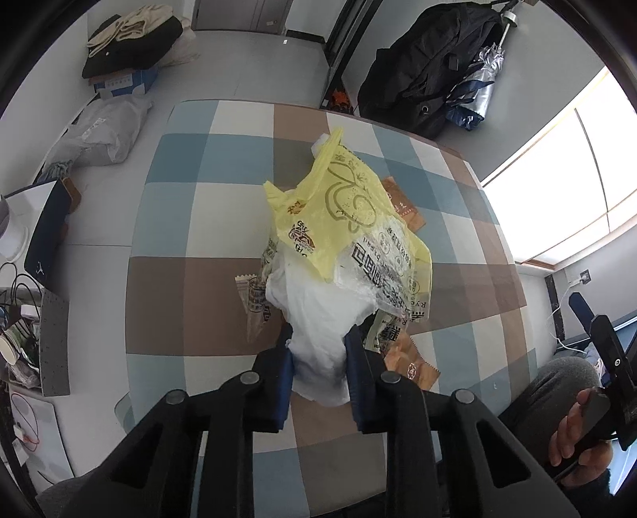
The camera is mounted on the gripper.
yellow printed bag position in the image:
(339, 207)
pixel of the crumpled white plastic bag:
(319, 319)
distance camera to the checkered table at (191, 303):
13.7 centimetres
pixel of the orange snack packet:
(414, 367)
